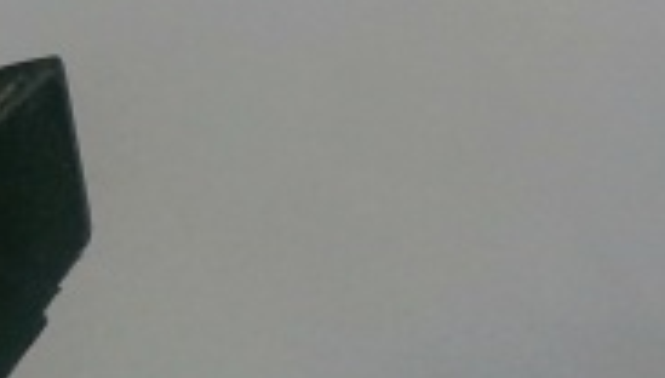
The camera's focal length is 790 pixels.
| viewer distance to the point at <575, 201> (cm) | 25 |
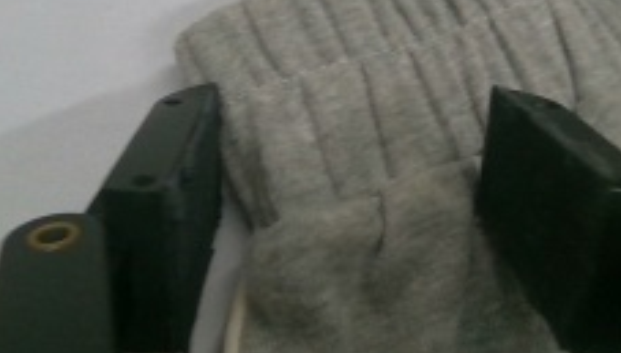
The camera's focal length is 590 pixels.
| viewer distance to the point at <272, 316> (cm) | 9 |
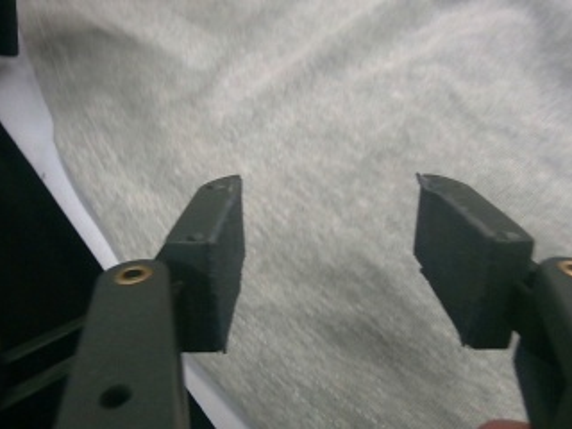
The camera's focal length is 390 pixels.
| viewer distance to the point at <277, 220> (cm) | 14 |
